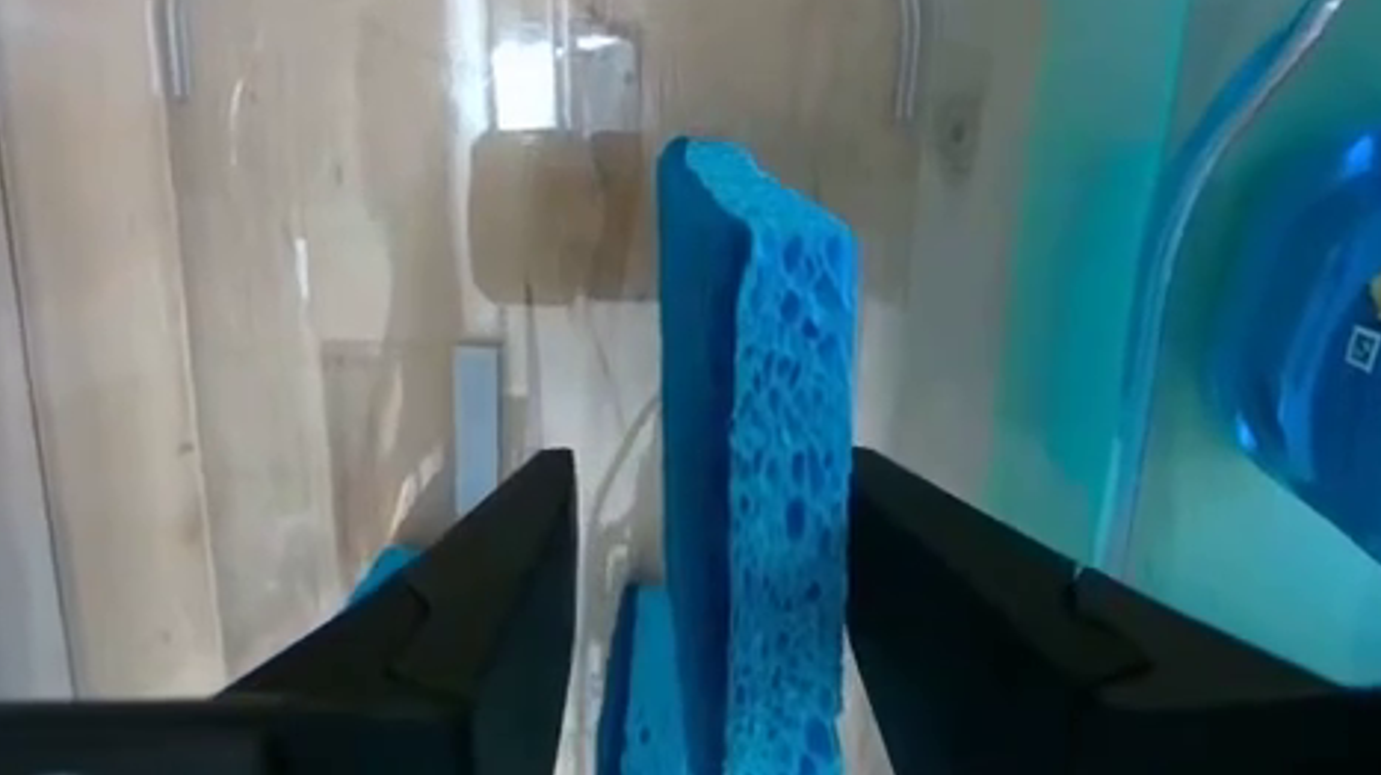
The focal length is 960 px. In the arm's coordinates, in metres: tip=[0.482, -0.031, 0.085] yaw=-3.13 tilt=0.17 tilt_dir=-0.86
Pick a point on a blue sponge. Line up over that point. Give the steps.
Blue sponge: pixel (761, 492)
Going straight down, the gripper lands at: (727, 500)
Error right in the picture ≈ 0.003 m
Error up in the picture ≈ 0.010 m
Picture right, in the arm's axes = (cos(yaw), sin(yaw)) = (cos(-3.13), sin(-3.13)) = (-1.000, -0.012)
Picture up, in the arm's axes = (-sin(yaw), cos(yaw)) = (0.012, -1.000)
Move = error right × picture right + error up × picture up = 0.003 × (-1.000, -0.012) + 0.010 × (0.012, -1.000) = (-0.003, -0.010) m
Target = tip + move = (0.482, -0.031) + (-0.003, -0.010) = (0.479, -0.041) m
Length of the move = √((-0.003)² + (-0.010)²) = 0.010 m
Lined up before the move (within 0.02 m)? 0.010 < 0.02, so yes
